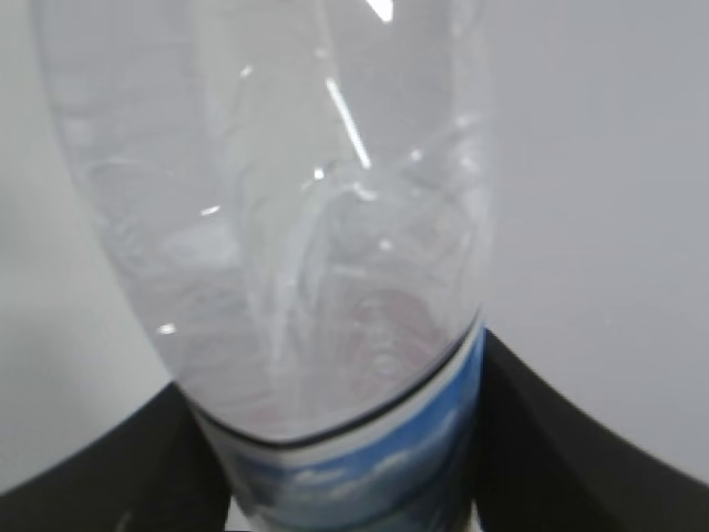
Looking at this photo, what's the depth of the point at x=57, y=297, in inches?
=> 7.5 inches
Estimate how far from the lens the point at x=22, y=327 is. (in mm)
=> 174 millimeters
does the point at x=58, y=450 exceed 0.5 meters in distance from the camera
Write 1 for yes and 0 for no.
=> 0
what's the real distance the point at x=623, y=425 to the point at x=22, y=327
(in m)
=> 0.285 meters
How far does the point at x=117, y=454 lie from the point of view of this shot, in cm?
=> 7.4 centimeters
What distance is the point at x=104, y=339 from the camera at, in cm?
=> 21.3 centimeters
